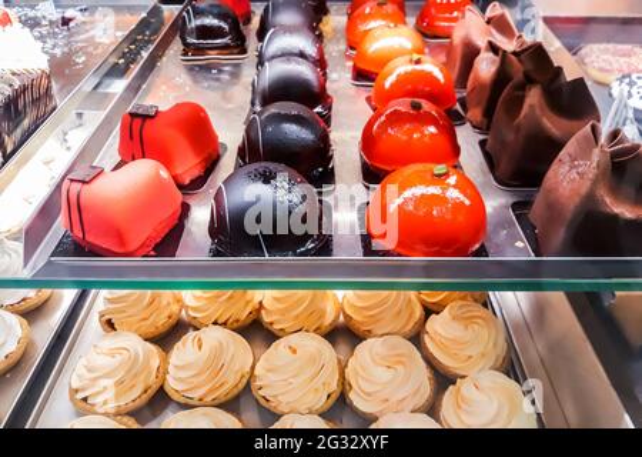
### Does the red glazed dome cake at (427, 213) surpass 0.1m in width? Write 1 for yes and 0 for no.
0

### Check whether the tartlet with cream swirl at (117, 374) measures more than 0.1m from side to side. Write 1 for yes and 0 for no.
0

### How wide is the pastry base crust at (130, 404), for grasping purposes, in m?
about 0.066m

### Actual length of the piped cream swirl at (485, 403), please. Give it in m.
about 0.061m

